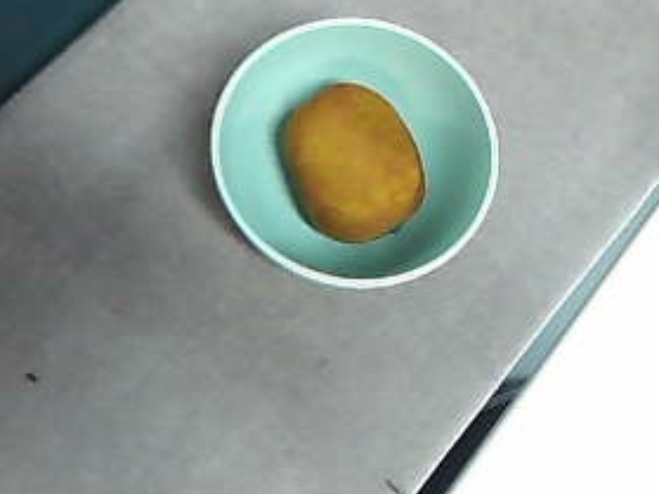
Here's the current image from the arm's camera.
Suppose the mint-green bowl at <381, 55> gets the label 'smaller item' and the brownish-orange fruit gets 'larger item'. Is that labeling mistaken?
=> yes
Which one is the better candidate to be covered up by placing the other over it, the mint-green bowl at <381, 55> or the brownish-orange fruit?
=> the brownish-orange fruit
